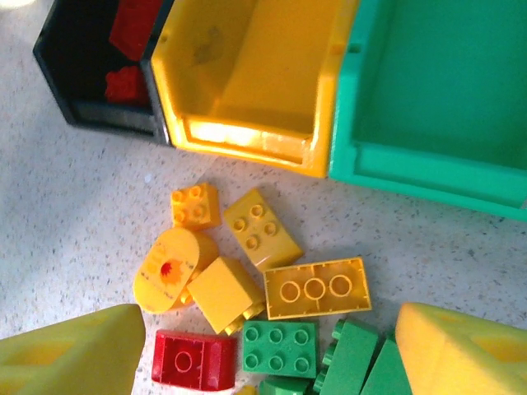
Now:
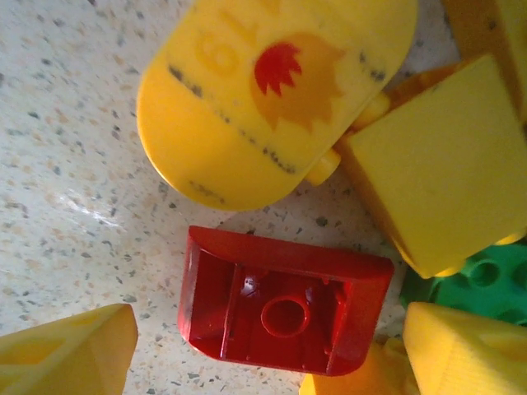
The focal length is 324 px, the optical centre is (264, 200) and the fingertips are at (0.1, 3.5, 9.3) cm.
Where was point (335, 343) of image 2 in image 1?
[201, 373]
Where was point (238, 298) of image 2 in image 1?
[165, 352]
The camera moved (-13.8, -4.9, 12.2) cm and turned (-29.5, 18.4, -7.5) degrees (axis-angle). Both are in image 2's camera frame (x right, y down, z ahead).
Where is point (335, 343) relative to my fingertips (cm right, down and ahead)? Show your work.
Same point in image 1: (201, 373)
Lens distortion: small
Without the rotation = (201, 373) rotated by (29.5, -18.4, 7.5) degrees = (83, 184)
Parallax in x = 83 - 335 = -252 px
Pixels from centre = 83 - 264 = -181 px
Depth = (focal length · move right - pixels from centre · move ahead) / parallax = (324 · (-13.8) - (-181) · 12.2) / (-252) = (-4471.2 - (-2208.2)) / (-252) = -2263 / (-252) = 9.0 cm
Right of the camera = (x - centre x) · depth / focal length = (335 - 264) · 9.0 / 324 = 2.0 cm
Down from the camera = (y - centre y) · depth / focal length = (343 - 200) · 9.0 / 324 = 4.0 cm
From the fingertips = (right, down, depth) - fingertips = (2.0, 4.0, 9.0) - (0.1, 3.5, 9.3) = (1.9, 0.5, -0.3) cm
Between the fingers? yes
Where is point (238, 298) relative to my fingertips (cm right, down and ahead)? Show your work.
Same point in image 1: (165, 352)
Lens distortion: small
Without the rotation = (165, 352) rotated by (29.5, -18.4, 7.5) degrees = (39, 162)
Parallax in x = 39 - 238 = -199 px
Pixels from centre = 39 - 264 = -225 px
Depth = (focal length · move right - pixels from centre · move ahead) / parallax = (324 · (-13.8) - (-225) · 12.2) / (-199) = (-4471.2 - (-2745)) / (-199) = -1726.2 / (-199) = 8.7 cm
Right of the camera = (x - centre x) · depth / focal length = (238 - 264) · 8.7 / 324 = -0.7 cm
Down from the camera = (y - centre y) · depth / focal length = (298 - 200) · 8.7 / 324 = 2.6 cm
From the fingertips = (right, down, depth) - fingertips = (-0.7, 2.6, 8.7) - (0.1, 3.5, 9.3) = (-0.8, -0.9, -0.6) cm
Between the fingers? maybe
